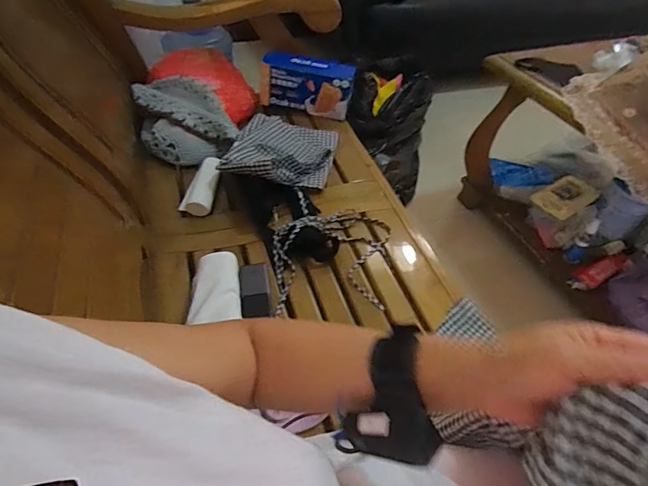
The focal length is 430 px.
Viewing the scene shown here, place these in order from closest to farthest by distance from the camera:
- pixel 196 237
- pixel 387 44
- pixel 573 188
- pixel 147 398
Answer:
pixel 147 398
pixel 196 237
pixel 573 188
pixel 387 44

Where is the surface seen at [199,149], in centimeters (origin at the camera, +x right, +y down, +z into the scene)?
(-30.4, -22.9, 105.9)

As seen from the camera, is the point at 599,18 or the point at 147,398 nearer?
the point at 147,398

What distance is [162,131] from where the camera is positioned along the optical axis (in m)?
1.036

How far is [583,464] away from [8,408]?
0.303m

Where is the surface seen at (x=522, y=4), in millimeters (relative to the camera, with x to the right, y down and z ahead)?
(746, -894, 1624)

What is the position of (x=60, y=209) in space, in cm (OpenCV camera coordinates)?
(-37.9, -4.8, 62.4)

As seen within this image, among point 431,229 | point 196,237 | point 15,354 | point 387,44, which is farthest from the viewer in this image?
point 387,44

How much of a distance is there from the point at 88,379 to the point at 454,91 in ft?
6.281

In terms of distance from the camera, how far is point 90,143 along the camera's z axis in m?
0.759

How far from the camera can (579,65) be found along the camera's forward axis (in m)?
1.106

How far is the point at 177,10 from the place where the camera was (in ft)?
3.638

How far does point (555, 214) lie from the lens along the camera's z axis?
46.55 inches

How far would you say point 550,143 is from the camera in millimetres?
1371

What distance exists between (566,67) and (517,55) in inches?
4.94

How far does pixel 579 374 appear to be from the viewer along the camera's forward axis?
0.853 ft

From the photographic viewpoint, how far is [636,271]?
1012mm

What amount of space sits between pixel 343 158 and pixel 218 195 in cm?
31.5

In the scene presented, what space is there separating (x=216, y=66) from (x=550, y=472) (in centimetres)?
119.0

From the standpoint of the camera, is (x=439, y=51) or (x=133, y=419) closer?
(x=133, y=419)

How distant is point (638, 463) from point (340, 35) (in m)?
1.633

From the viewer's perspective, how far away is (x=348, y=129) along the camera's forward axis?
49.15 inches
